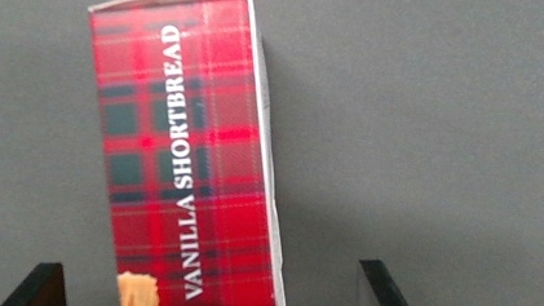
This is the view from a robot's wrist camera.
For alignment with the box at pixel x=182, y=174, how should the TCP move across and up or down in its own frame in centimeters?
left by 0.2 centimeters / up by 4.3 centimeters
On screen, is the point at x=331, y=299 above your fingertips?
no
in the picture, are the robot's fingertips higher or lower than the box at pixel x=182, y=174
lower
